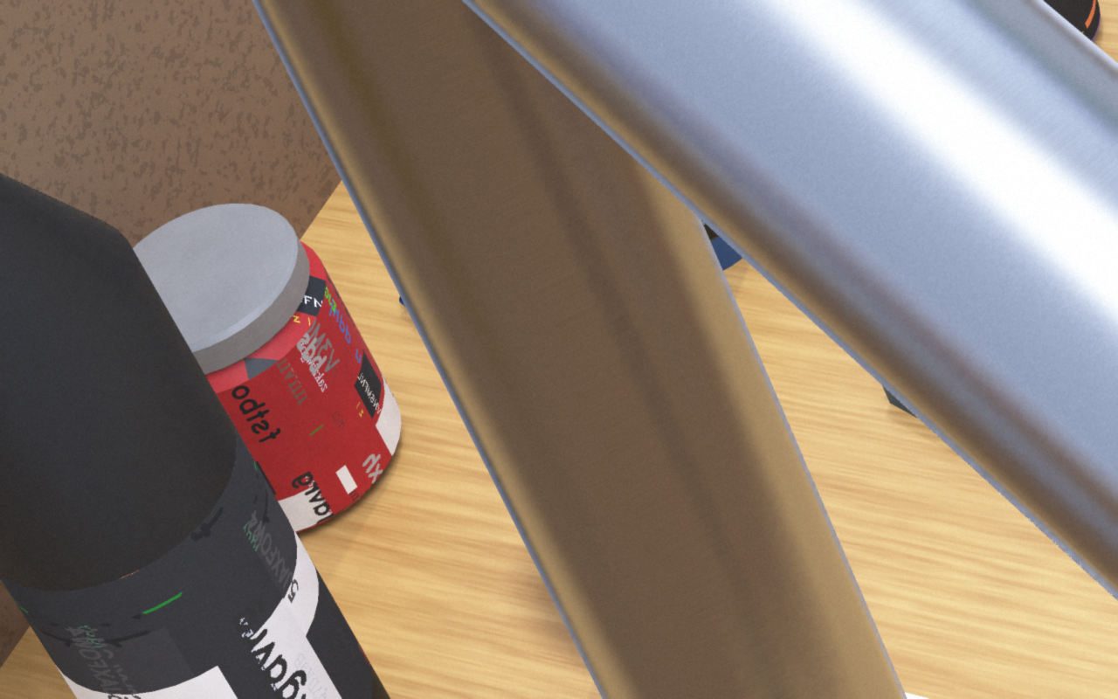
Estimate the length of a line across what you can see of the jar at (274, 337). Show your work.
Actual size ≈ 11.6 cm
Edges: (201, 209), (363, 493)
Size in the image = √((363 - 201)² + (493 - 209)²) = 327 px
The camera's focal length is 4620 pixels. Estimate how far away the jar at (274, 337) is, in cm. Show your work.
Distance = focal length × actual size / size in the image = 4620 × 11.6 / 327 = 163.9 cm
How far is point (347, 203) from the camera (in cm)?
177.8
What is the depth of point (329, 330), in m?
1.62
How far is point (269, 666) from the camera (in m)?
1.47
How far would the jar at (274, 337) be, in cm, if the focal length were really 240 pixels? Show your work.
Distance = focal length × actual size / size in the image = 240 × 11.6 / 327 = 8.5 cm
